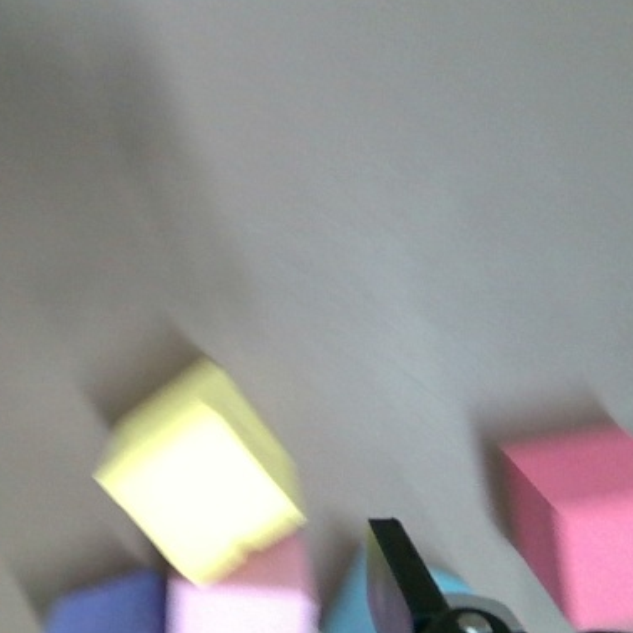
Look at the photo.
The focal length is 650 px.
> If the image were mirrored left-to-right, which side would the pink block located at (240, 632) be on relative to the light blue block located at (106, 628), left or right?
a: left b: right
a
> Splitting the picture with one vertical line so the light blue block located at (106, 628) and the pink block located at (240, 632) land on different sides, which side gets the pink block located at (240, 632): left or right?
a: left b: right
b
